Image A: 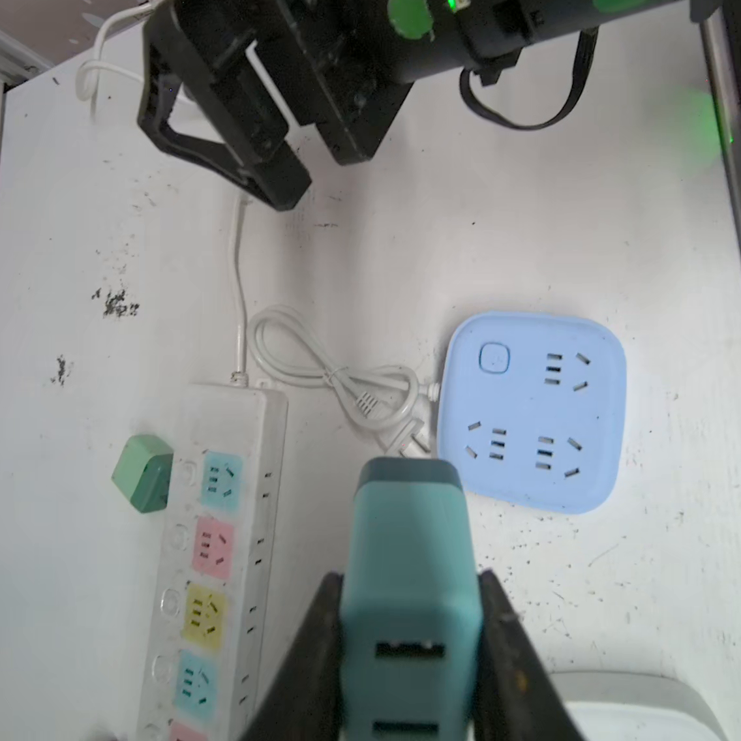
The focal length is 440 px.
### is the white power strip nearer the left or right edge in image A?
left

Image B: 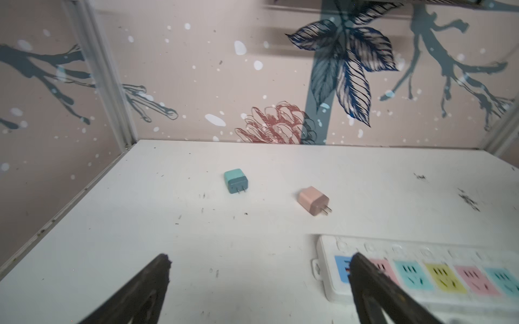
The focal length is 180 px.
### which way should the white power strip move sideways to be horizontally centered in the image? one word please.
left

